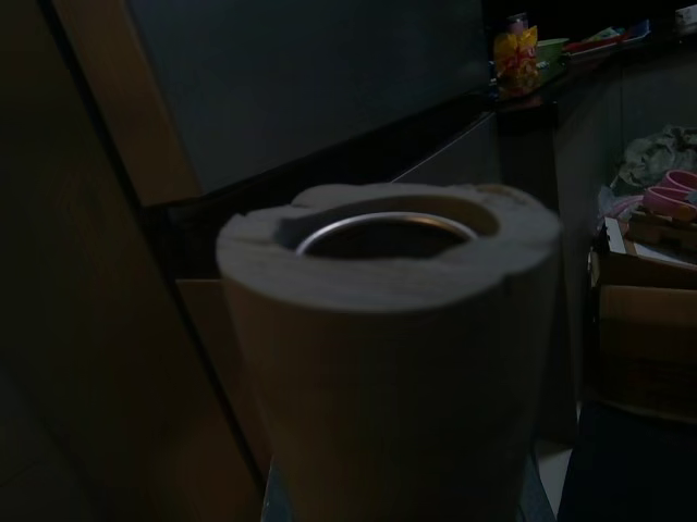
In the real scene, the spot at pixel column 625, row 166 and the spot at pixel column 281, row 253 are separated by 161.1 cm, point to point.
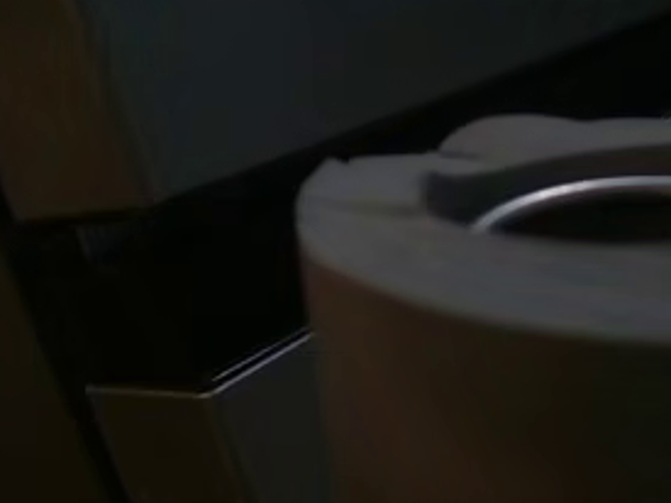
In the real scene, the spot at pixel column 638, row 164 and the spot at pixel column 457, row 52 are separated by 22.8 cm, point to point.
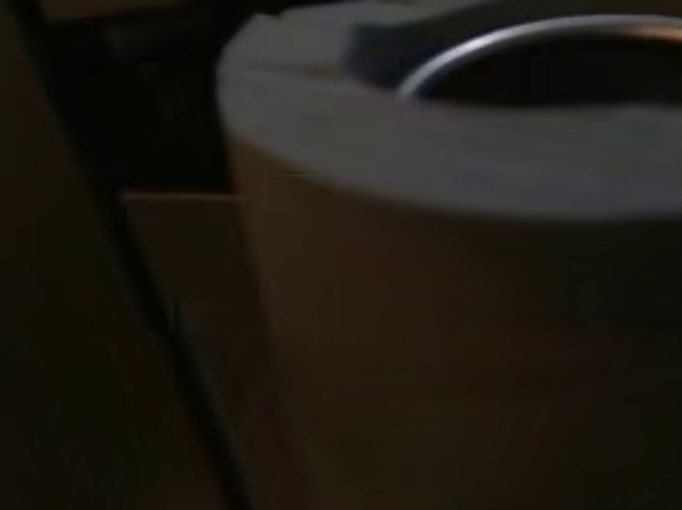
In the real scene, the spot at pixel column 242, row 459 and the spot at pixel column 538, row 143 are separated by 21.9 cm, point to point.
